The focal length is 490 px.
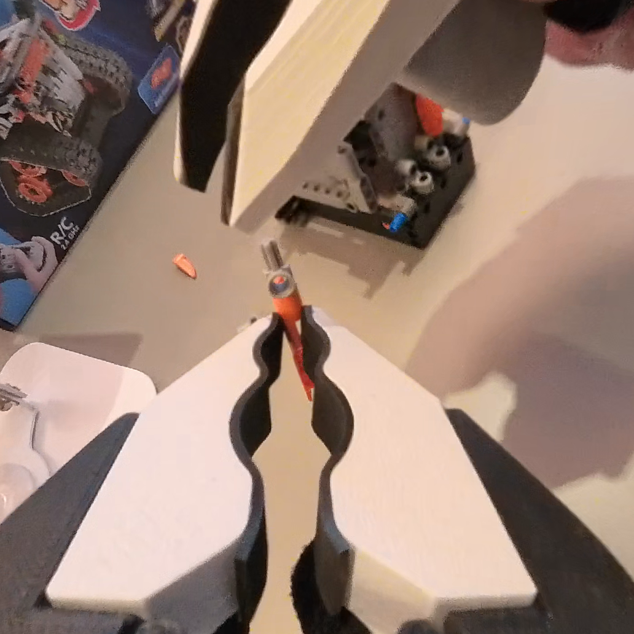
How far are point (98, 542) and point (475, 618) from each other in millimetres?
51

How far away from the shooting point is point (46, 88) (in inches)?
14.52

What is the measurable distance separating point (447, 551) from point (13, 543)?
0.061 metres

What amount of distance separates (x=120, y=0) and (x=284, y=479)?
0.381 metres

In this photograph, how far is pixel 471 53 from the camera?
4.18 inches

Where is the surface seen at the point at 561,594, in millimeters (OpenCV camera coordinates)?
(31, 36, 61)

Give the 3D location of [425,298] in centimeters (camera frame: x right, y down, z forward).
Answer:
(5.6, -0.7, 26.3)

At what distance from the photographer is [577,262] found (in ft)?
0.789

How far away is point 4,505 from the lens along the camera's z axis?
29.1cm

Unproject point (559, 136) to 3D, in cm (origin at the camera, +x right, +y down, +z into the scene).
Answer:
(12.7, -9.2, 27.9)

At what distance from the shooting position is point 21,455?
0.311 metres

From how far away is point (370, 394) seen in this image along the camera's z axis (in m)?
0.099

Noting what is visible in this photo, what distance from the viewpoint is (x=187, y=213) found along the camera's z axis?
14.79 inches

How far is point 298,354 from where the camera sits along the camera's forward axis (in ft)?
0.467

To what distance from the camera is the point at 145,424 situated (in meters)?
0.089
